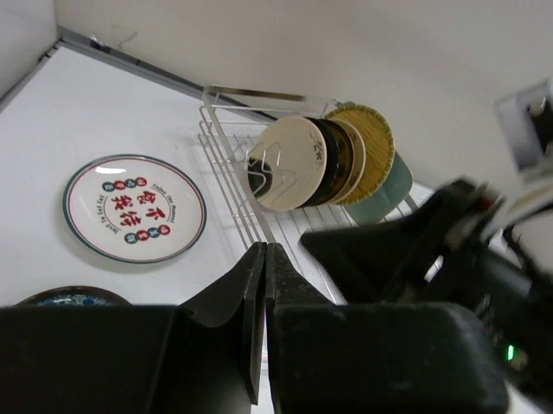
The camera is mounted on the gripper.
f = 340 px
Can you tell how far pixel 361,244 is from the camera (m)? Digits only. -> 0.216
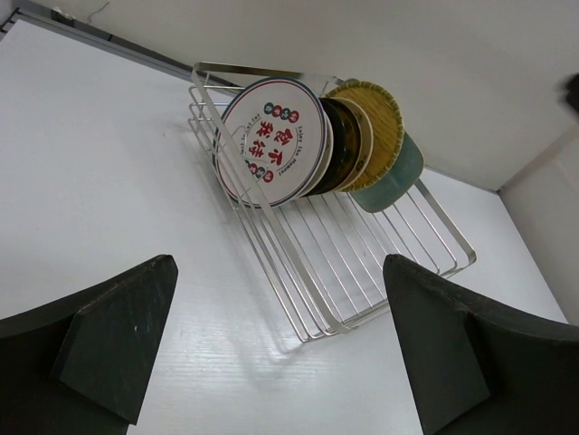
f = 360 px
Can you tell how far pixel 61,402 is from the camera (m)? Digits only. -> 0.078
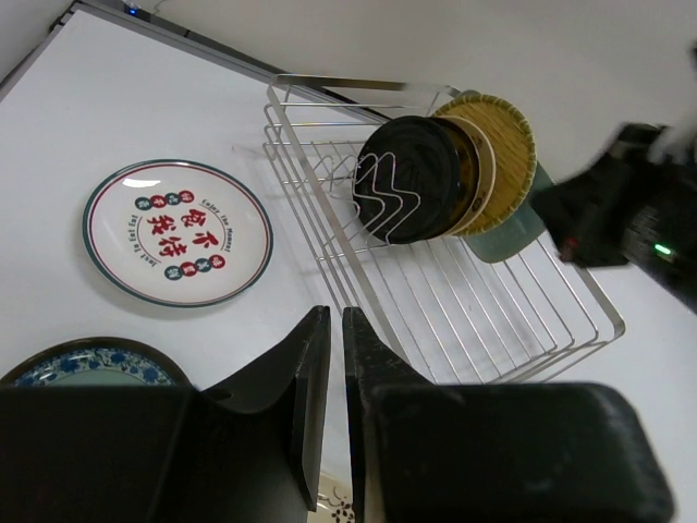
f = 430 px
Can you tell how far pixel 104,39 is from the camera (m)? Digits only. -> 0.527
